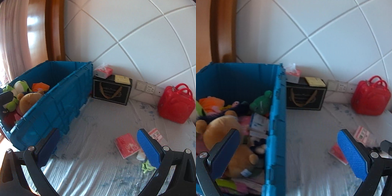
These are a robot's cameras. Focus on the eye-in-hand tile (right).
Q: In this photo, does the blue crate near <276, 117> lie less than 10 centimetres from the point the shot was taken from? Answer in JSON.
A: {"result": false}
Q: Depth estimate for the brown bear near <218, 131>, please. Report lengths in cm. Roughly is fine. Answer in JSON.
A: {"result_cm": 25}
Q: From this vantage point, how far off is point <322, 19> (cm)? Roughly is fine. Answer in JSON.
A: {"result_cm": 57}
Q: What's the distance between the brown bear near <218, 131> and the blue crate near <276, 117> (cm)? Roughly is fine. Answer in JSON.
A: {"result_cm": 16}
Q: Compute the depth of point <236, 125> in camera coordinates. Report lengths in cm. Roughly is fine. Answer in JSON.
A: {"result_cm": 30}
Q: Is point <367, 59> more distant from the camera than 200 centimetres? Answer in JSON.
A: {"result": false}
